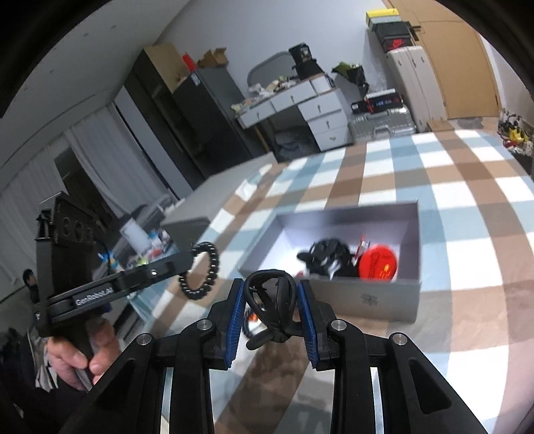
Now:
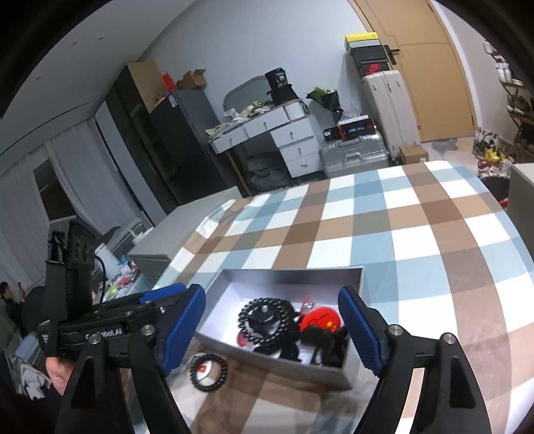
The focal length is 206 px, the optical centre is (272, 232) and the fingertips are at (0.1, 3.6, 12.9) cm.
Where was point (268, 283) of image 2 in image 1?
[321, 226]
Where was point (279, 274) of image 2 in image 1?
[334, 215]
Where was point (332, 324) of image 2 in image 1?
[388, 267]
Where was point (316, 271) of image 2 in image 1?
[372, 207]
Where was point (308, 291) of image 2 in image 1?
[364, 230]
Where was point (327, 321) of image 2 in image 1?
[382, 265]
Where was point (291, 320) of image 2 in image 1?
[348, 262]
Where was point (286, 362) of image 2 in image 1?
[355, 282]
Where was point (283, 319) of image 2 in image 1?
[340, 260]
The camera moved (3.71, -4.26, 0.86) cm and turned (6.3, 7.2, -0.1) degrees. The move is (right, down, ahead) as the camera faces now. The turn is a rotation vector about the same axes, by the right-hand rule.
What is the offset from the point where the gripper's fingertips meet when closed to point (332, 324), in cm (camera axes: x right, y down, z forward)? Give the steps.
Same point in image 1: (388, 267)
Lens distortion: too large to triangulate
Depth by eye: about 17.9 cm
Right of the camera: about 5.8 cm
Down from the camera: about 8.9 cm
From the fingertips = (right, down, depth) - fingertips = (5.8, 8.9, 17.9) - (0.1, 3.6, 12.9) = (5.7, 5.3, 5.0) cm
If I closed now, would that point be between the fingertips? no
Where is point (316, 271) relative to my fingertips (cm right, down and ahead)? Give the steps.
Same point in image 1: (372, 207)
Lens distortion: too large to triangulate
Depth by eye: about 19.5 cm
Right of the camera = (x - centre x) * depth / focal length = (316 - 272) * 19.5 / 206 = 4.2 cm
Down from the camera = (y - centre y) * depth / focal length = (271 - 232) * 19.5 / 206 = 3.7 cm
From the fingertips = (right, down, depth) - fingertips = (4.2, 3.7, 19.5) - (0.1, 3.6, 12.9) = (4.1, 0.1, 6.6) cm
If I closed now, would that point be between the fingertips? no
